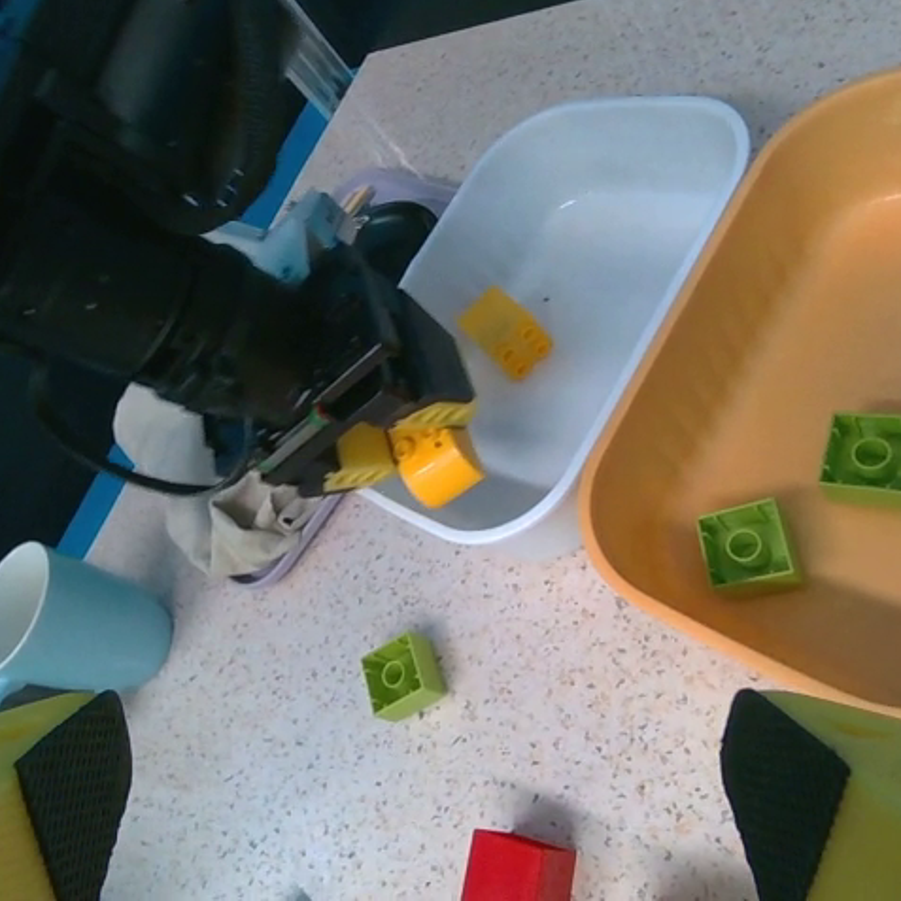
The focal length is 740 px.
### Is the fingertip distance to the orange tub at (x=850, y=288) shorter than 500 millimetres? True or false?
True.

